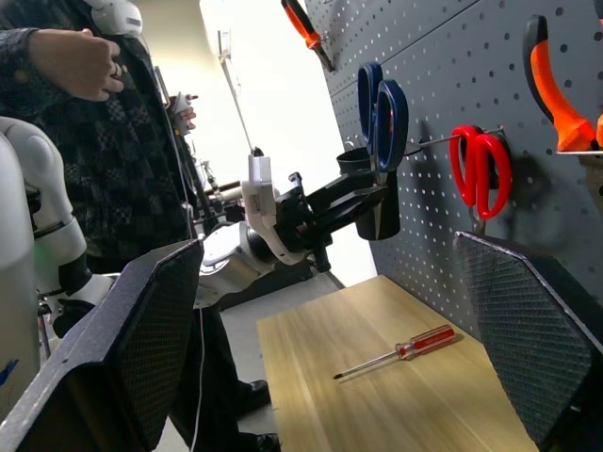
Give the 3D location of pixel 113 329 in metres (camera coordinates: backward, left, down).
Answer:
(-0.062, 0.030, 0.017)

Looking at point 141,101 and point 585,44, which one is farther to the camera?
point 141,101

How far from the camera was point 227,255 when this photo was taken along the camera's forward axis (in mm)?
402

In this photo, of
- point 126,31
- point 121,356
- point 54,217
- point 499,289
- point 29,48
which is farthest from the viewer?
point 126,31

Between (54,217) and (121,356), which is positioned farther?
(54,217)

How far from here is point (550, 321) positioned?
0.066 meters

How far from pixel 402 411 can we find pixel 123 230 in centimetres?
71.0

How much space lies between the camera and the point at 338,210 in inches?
14.96

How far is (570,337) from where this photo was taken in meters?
0.062

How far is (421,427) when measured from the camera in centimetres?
38.7

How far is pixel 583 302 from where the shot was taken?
0.064m

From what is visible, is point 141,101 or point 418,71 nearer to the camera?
point 418,71

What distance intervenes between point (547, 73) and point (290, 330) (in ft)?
1.881

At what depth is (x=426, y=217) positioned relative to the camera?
0.519 m

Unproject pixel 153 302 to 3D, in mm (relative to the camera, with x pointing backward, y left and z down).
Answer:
(-69, 27, 14)

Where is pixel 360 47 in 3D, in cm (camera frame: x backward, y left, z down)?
(-54.7, -9.6, -26.4)

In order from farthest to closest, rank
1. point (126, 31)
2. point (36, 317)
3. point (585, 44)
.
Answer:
point (126, 31) → point (36, 317) → point (585, 44)

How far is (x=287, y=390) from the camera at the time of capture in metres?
0.520

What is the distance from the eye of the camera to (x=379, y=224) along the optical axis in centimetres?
50.3

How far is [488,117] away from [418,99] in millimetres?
115

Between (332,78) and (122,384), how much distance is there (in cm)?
71.7

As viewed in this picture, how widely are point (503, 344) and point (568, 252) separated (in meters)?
0.281

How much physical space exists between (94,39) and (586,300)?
0.682 m
